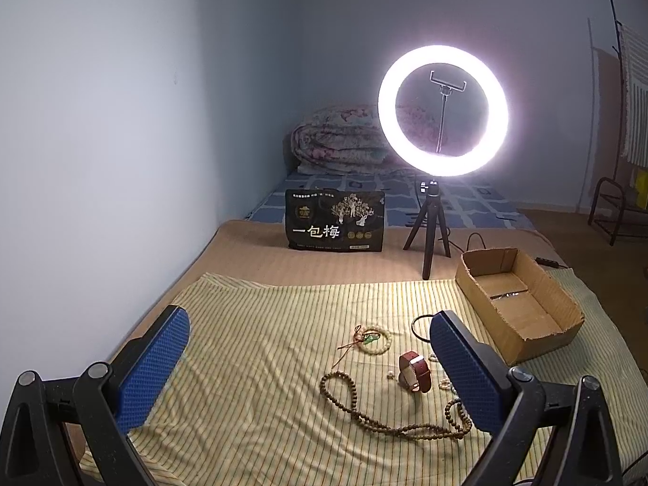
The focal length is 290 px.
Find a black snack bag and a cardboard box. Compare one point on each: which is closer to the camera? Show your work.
Black snack bag: pixel (322, 220), depth: about 69.4 cm
Cardboard box: pixel (530, 318), depth: about 40.5 cm
Depths: 40.5 < 69.4
Closer to the camera: cardboard box
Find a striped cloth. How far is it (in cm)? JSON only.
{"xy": [240, 431], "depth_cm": 30.0}
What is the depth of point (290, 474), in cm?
24.4
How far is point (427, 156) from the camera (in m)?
0.538
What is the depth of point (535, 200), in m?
1.652
